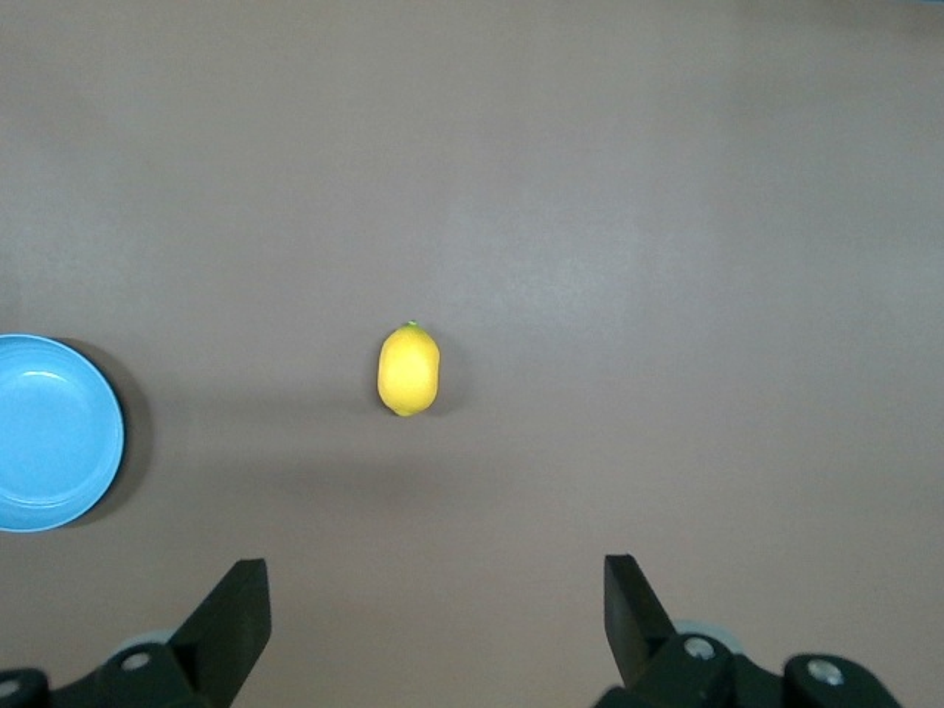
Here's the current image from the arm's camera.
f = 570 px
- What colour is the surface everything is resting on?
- The surface is a greyish brown.
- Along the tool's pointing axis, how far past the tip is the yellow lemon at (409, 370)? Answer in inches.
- 15in.
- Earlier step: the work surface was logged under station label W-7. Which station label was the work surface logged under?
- It was logged under station label W-7.
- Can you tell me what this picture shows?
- A yellow lemon and a blue dish sit on a plain grey surface, with the dark fingers of a gripper reaching in from the bottom.
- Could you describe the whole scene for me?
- The view looks down on a mostly empty grey surface with a lemon near the middle and a round blue dish cut off by the left edge. Two black gripper fingers with visible metal screws come in from the bottom corners. Soft light reflects off the surface, and the objects cast faint shadows.
